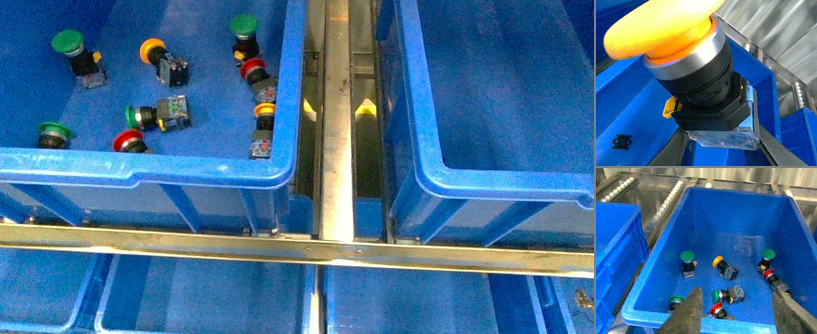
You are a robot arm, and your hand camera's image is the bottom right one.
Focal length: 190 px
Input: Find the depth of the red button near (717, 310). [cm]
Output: 42.5 centimetres.
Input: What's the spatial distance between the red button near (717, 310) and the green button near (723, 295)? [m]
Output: 0.049 metres.
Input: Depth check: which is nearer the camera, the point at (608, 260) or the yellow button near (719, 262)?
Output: The point at (608, 260).
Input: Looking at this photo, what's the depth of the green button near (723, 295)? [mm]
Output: 463 millimetres.
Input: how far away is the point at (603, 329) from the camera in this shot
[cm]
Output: 40.7 centimetres.
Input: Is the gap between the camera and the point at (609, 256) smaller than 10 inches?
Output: No.
